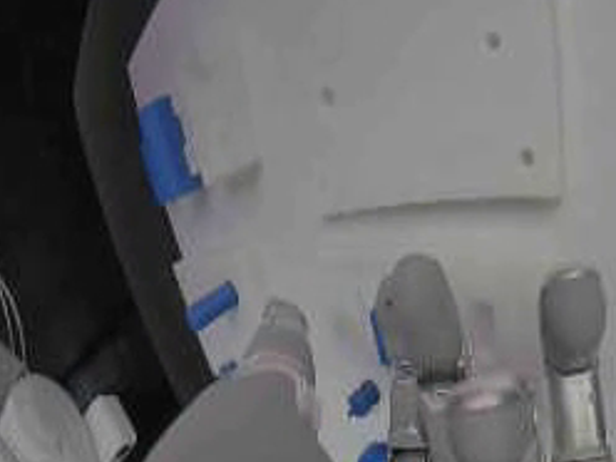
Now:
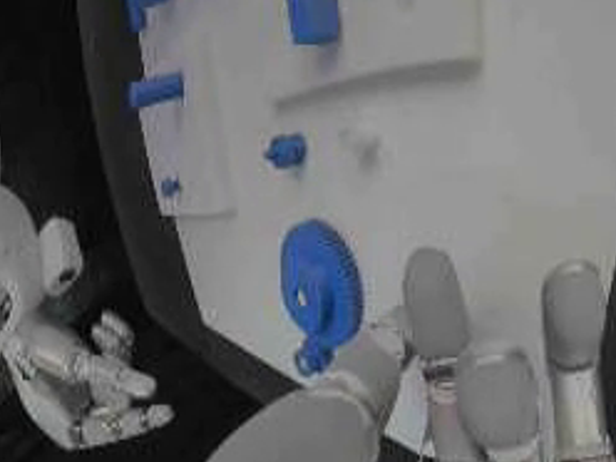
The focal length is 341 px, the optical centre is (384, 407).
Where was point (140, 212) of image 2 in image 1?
[178, 350]
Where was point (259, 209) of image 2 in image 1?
[329, 416]
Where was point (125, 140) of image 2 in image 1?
[155, 285]
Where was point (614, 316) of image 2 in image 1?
out of view
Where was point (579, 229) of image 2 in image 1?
out of view
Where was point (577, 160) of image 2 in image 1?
out of view
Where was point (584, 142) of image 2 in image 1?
out of view
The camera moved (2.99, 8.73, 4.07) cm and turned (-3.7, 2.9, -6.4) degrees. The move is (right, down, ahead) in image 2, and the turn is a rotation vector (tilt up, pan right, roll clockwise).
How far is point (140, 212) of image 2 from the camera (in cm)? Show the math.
Match in image 1: (178, 350)
Lens distortion: too large to triangulate
Depth by eye ~ 35.8 cm
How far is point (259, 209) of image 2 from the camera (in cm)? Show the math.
Match in image 1: (329, 416)
Lens distortion: too large to triangulate
Depth by eye ~ 19.9 cm
